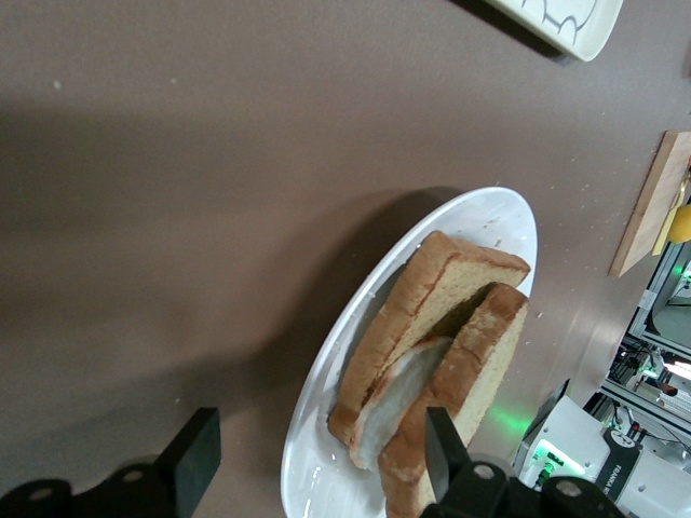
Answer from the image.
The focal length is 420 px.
Does the plate at (x=490, y=222) appear on the right-hand side relative to the gripper? Answer yes or no.
Answer: yes
the move, not forward, that aims the claw at the sandwich at (x=432, y=313)? Use a full sentence.
Answer: Move 0.052 metres to the right and 0.033 metres up to align with the sandwich at (x=432, y=313).
Q: Based on the wrist camera image, which vertical direction must the end effector shift to point directly at the plate at (x=490, y=222)? Tell me briefly.
Answer: That's a move up.
What forward distance along the tool axis separates the fingertips from the sandwich at (x=432, y=313)? Tell me briefly.
Answer: 0.049 metres from the fingertips.
Robot, how far forward along the tool axis is the plate at (x=490, y=222) from your fingertips? Tell me briefly.
Answer: Approx. 0.078 metres.
